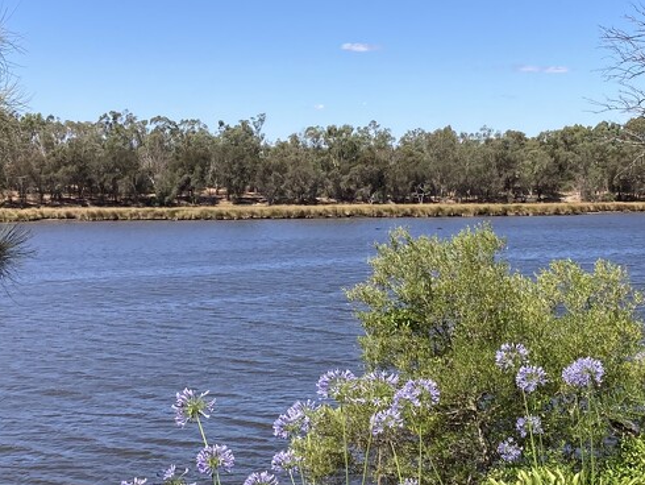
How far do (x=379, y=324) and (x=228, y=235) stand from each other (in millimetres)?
65781

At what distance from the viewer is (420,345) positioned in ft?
35.7

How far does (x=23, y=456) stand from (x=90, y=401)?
3.74 metres

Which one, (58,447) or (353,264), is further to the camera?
(353,264)

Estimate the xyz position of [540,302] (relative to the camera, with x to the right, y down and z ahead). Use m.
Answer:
(2.70, 0.74, 10.62)

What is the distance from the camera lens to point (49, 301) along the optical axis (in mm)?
36587

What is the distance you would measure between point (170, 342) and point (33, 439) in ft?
30.6

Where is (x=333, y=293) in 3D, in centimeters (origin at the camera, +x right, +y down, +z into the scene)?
(51, 206, 3595)

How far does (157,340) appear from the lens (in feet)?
89.0

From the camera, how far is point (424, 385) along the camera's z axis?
26.8ft

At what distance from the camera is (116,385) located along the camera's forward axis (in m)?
21.7

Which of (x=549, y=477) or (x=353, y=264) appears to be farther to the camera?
(x=353, y=264)

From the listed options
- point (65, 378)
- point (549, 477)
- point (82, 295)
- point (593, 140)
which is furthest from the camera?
point (82, 295)

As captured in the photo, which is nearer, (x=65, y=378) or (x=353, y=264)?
(x=65, y=378)

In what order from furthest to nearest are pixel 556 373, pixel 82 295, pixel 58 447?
pixel 82 295, pixel 58 447, pixel 556 373

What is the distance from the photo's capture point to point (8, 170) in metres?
7.88

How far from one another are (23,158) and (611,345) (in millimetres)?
6862

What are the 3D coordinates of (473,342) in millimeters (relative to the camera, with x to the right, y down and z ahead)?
(1857, 1212, 10612)

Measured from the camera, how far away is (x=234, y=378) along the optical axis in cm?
2135

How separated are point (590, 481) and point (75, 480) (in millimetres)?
9897

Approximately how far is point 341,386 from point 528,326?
2.89m

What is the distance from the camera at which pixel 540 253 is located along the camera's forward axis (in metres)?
46.4

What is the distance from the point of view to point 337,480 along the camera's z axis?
12.1 meters
